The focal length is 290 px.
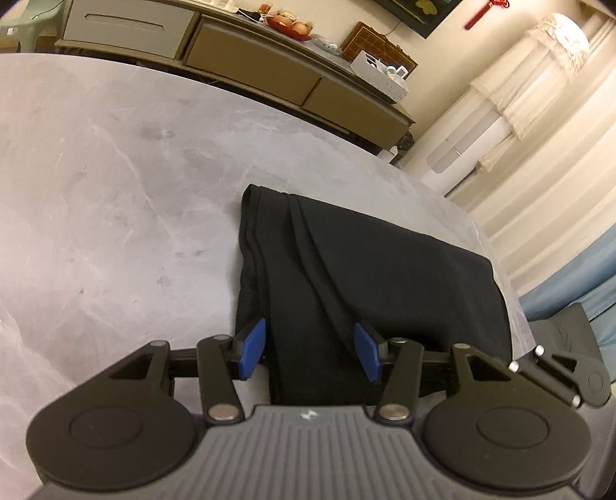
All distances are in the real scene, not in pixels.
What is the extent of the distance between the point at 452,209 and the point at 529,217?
120.6cm

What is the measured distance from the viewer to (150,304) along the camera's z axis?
0.439 ft

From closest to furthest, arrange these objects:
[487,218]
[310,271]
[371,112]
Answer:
[310,271] → [371,112] → [487,218]

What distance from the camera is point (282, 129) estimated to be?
1.053 ft

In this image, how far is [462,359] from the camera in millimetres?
77

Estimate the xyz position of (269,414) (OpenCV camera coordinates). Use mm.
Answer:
(-10, 36, 60)

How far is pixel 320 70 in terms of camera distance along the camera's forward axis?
101.1 centimetres

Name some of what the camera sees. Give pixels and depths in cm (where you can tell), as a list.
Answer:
- folded black garment [369,269]
- grey marble table [115,192]: 15.4 cm
- fruit bowl [288,30]: 91.0 cm
- long low sideboard [246,65]: 93.5 cm

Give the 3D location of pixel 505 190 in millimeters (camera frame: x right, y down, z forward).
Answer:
(1165, -434, 1381)

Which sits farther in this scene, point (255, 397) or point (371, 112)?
point (371, 112)

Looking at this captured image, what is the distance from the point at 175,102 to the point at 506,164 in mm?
1780

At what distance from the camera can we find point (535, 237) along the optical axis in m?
1.239

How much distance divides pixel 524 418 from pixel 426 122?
6.783 feet

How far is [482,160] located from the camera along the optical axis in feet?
4.640

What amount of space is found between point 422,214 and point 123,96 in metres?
0.427

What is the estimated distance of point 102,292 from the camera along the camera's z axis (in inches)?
4.72

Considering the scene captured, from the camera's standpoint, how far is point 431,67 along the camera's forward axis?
1322mm

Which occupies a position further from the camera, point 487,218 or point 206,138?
point 487,218
